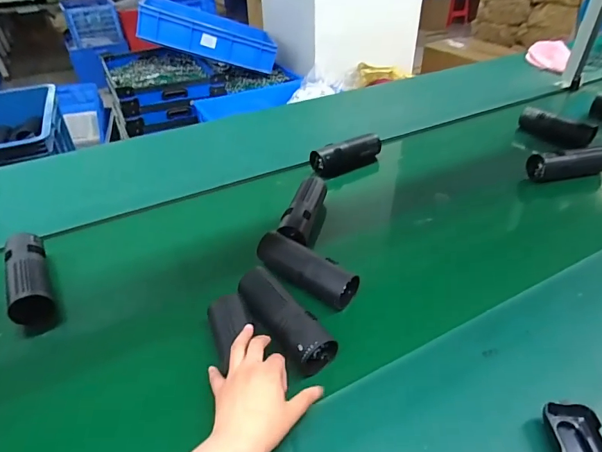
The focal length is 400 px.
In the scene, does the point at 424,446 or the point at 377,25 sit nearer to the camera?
the point at 424,446

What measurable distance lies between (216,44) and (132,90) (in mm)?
531

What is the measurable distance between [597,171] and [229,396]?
868mm

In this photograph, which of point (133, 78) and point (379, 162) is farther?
point (133, 78)

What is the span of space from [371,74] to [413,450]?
1.91 metres

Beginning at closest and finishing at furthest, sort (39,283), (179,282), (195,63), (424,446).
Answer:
(424,446) < (39,283) < (179,282) < (195,63)

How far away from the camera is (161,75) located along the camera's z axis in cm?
191.0

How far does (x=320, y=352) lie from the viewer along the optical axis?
19.65 inches

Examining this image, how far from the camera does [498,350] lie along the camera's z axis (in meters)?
0.53

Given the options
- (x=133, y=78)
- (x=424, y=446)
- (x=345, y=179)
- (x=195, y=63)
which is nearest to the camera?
(x=424, y=446)

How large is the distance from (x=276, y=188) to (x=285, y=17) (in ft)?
5.65

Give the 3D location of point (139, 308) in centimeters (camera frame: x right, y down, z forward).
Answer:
(-25.7, 13.1, 63.2)

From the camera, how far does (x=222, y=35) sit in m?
1.97

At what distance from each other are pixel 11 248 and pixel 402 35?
209.5 centimetres

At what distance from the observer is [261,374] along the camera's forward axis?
1.372ft

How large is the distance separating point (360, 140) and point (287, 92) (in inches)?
46.63

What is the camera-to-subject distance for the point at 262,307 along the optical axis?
1.758 ft

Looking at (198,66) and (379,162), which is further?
(198,66)

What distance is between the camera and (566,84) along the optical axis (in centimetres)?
127.6

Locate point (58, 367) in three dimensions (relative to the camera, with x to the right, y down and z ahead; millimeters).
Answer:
(-328, 191, 537)

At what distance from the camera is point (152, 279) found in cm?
69.0

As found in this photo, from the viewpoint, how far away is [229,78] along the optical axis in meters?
2.13

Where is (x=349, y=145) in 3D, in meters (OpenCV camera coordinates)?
(0.110, -0.181, 0.894)
